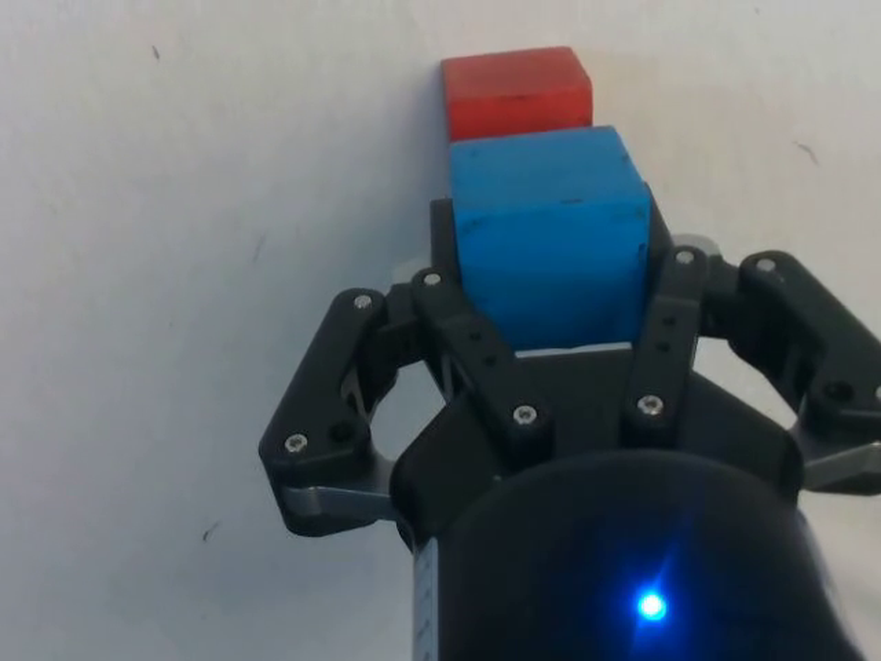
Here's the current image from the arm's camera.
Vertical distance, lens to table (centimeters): 32.2
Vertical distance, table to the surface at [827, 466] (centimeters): 21.3
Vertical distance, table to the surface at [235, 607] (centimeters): 0.0
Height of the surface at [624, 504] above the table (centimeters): 23.8
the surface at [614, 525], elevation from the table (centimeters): 24.2
